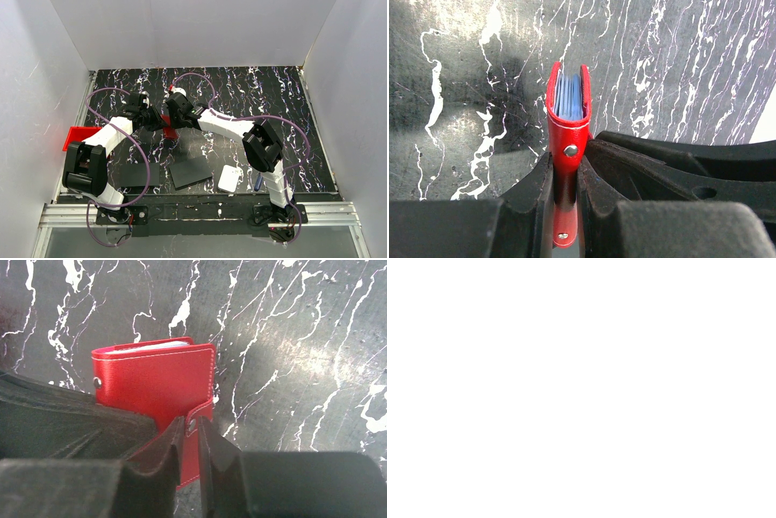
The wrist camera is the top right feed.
Does the credit cards seen at column 568, row 99 stretch wider than 0.031 meters?
Answer: No
what depth is the credit cards seen at column 568, row 99 at
Round it.
Answer: ~0.11 meters
